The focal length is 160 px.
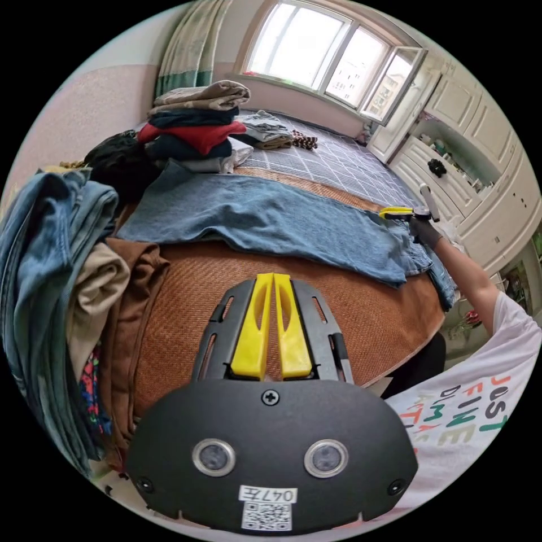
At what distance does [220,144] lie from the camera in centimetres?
61.1

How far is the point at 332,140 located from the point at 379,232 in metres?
2.68

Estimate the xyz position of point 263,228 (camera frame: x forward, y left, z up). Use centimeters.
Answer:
(60.7, 3.7, 18.5)

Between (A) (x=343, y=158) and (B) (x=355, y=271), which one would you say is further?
(A) (x=343, y=158)

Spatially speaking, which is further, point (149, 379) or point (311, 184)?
point (311, 184)

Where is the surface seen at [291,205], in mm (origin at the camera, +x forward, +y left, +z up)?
(742, -93, 353)

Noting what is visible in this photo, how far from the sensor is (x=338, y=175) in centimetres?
127.8

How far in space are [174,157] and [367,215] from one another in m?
1.27

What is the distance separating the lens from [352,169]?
5.204 ft

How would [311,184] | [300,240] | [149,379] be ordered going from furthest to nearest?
[311,184] → [300,240] → [149,379]

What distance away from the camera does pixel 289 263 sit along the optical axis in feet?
1.91

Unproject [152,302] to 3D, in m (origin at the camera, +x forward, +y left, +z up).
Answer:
(0.379, 0.348, -0.074)

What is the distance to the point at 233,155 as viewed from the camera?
2.460 ft

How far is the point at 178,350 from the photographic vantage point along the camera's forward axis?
0.35 meters

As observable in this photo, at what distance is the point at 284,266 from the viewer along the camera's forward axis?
56.9 cm

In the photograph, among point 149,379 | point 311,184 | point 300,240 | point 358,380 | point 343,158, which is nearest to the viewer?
point 149,379

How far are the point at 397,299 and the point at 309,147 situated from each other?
1.76 meters

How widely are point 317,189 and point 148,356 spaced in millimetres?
1193

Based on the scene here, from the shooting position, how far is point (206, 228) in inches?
21.04

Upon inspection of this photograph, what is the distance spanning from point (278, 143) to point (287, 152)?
0.392ft

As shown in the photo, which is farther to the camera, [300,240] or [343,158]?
[343,158]

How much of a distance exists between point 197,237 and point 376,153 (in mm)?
4286

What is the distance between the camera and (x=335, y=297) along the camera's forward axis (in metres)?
0.57
